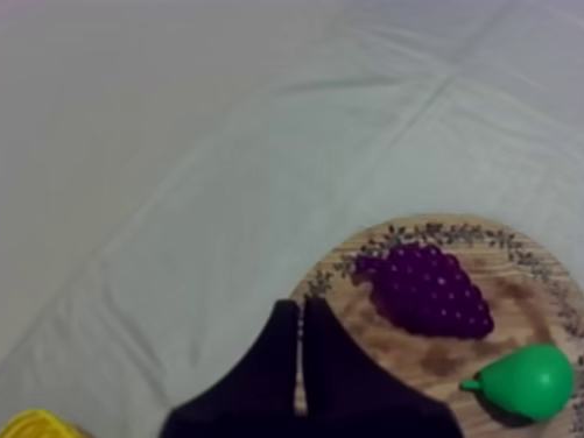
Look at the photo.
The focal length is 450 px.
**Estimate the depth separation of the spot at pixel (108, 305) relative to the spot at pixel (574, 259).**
10.4 centimetres

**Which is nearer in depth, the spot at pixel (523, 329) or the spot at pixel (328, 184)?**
the spot at pixel (523, 329)

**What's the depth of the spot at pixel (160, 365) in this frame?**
45.0 centimetres

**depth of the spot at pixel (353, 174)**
50.9 centimetres

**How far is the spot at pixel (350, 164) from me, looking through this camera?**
51.6 centimetres

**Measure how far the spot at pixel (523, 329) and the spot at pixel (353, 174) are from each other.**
25.2 centimetres

